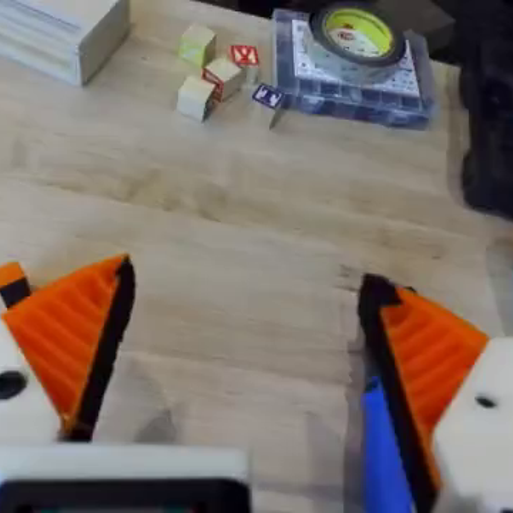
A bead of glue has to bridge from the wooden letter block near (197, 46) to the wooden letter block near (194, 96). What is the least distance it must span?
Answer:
2 inches
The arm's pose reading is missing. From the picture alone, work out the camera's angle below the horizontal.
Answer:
59°
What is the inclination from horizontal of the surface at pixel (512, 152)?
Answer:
9°
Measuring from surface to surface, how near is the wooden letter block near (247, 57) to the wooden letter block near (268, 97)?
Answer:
1 inch
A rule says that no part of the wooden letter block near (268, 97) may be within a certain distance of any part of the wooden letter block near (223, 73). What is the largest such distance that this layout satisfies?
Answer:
1 inch
